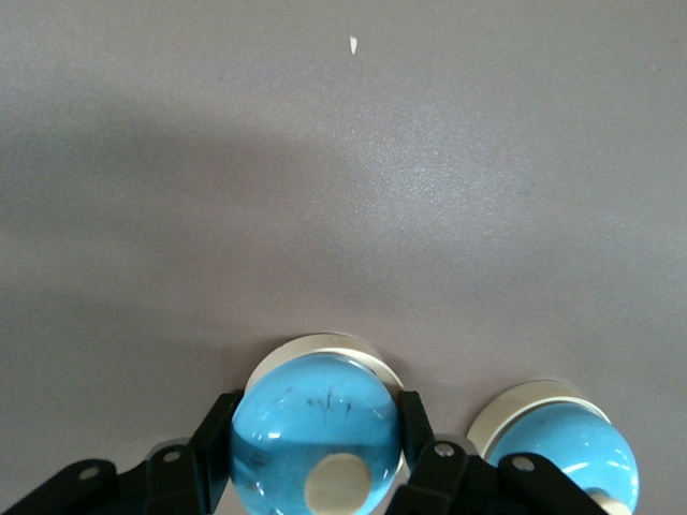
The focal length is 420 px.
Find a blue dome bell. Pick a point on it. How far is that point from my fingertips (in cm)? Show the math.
Where the fingertips would meet: pixel (318, 410), depth ≈ 16.4 cm
Blue dome bell: pixel (317, 424), depth ≈ 12.0 cm
Ahead = object depth − fingertip depth = 12.0 − 16.4 = -4.4 cm
Right of the fingertips ≈ 0.2 cm
Down from the fingertips ≈ -1.2 cm
Straight-line distance = √(ahead² + right² + down²) = √((-4.4)² + 0.2² + (-1.2)²) = 4.6 cm
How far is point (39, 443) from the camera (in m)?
0.146
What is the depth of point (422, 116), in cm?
14.4
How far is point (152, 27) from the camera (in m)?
0.126
